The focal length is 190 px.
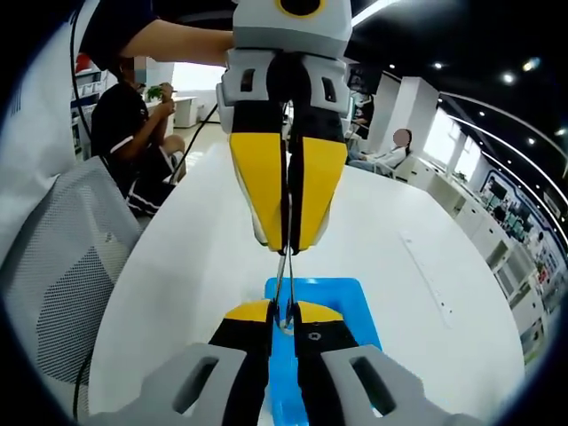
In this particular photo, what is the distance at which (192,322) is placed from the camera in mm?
179

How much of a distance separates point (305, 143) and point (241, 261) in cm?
23.6

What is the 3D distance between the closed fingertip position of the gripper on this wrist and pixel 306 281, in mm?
87

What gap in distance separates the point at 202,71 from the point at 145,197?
4142mm

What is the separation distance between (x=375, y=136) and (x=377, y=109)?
2.154ft

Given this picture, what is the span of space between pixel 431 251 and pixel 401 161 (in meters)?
1.880

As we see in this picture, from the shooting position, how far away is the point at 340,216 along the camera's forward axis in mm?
445

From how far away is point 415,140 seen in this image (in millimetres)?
3167

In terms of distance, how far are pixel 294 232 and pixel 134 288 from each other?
0.836 ft

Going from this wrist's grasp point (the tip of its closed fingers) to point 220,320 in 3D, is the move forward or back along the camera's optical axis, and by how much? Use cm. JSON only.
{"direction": "forward", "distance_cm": 6.8}

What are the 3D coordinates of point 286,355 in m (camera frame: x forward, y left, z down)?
(0.174, 0.001, 0.160)

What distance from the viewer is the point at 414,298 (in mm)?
276

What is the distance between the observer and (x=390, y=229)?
45.2 centimetres

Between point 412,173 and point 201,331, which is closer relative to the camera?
point 201,331

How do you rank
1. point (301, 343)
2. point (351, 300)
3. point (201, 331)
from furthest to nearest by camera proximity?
point (351, 300) > point (201, 331) > point (301, 343)

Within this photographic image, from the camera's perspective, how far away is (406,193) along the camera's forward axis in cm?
74.0

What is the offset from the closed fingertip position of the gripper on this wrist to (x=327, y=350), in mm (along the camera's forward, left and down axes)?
(-66, -12, -9)

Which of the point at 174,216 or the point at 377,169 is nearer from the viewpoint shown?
the point at 174,216

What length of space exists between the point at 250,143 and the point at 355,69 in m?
2.100

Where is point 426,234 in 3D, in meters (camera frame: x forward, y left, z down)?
(0.488, -0.456, 0.058)

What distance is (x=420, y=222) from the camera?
544 mm

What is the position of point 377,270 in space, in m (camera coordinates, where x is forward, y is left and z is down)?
(0.323, -0.176, 0.103)

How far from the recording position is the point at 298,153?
3.07 inches

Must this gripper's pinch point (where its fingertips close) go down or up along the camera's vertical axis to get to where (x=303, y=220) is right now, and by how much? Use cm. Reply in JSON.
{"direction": "up", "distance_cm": 6.0}

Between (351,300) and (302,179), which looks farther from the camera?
(351,300)

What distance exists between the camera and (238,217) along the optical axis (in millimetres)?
355

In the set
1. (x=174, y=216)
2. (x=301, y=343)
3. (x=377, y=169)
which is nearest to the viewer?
(x=301, y=343)
